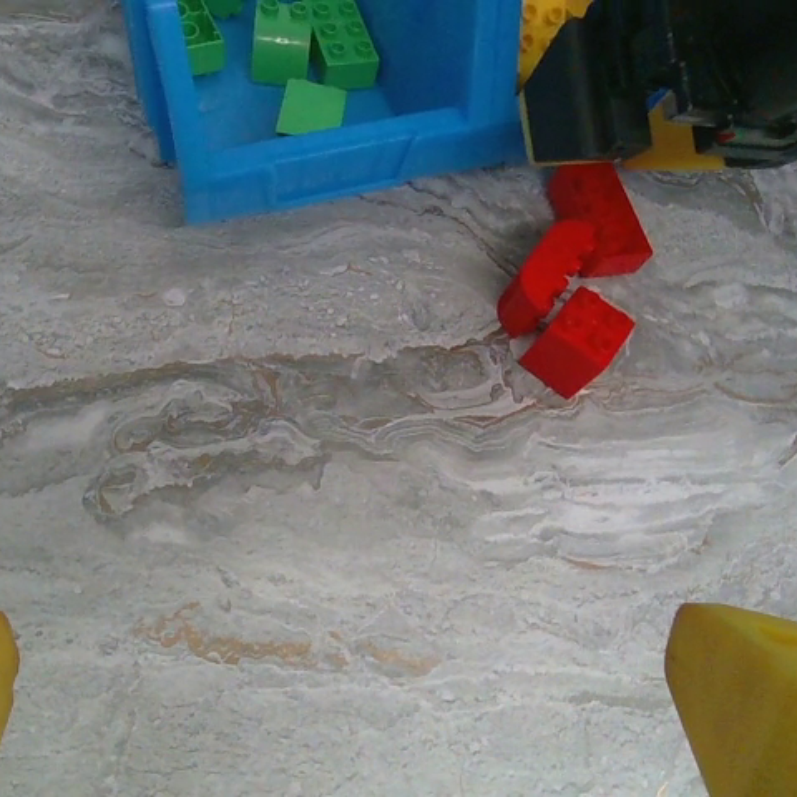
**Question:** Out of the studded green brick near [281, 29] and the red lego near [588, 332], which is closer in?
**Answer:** The red lego

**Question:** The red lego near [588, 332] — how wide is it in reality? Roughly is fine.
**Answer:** Around 31 mm

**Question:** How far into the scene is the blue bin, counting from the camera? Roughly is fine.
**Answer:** Around 312 mm

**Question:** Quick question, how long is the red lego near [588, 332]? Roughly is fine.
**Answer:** Around 47 mm

